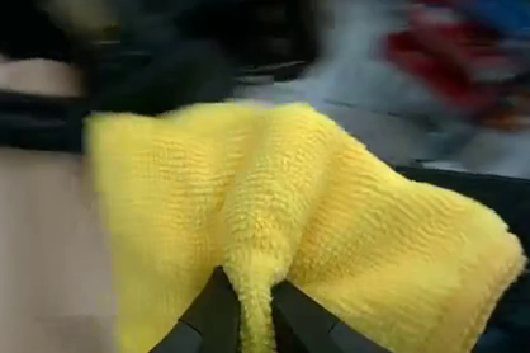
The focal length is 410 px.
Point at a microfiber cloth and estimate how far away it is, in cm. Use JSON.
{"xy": [242, 187], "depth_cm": 9.8}
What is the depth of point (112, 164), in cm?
10.7
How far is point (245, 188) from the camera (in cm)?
9.7
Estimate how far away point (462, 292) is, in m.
0.097
